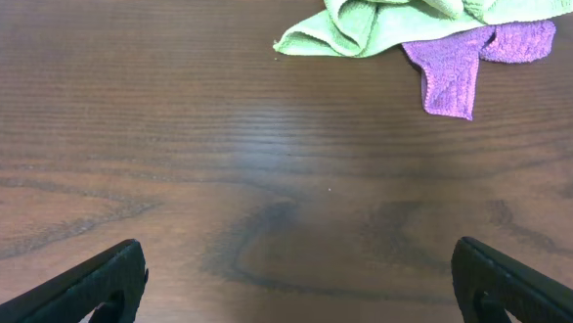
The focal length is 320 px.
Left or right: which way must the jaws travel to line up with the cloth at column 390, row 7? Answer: Right, judging by the image.
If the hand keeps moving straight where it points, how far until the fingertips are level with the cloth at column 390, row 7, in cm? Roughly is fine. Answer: Approx. 20 cm.
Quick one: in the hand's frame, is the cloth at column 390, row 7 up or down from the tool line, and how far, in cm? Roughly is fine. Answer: Move the gripper 7 cm up.
